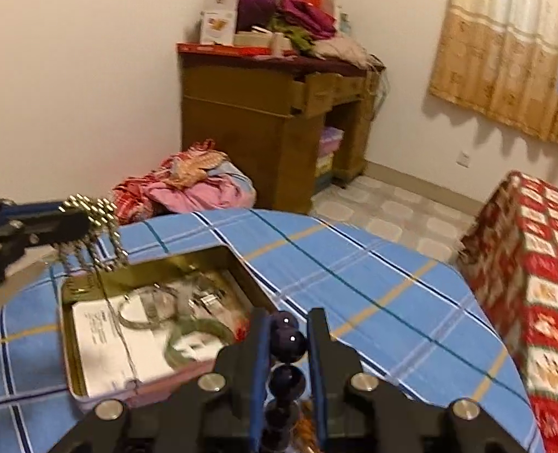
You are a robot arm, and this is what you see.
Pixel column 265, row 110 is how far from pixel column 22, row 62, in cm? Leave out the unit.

92.9

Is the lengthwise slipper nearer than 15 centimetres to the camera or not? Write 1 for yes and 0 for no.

not in view

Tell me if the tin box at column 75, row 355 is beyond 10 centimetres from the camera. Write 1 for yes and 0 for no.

1

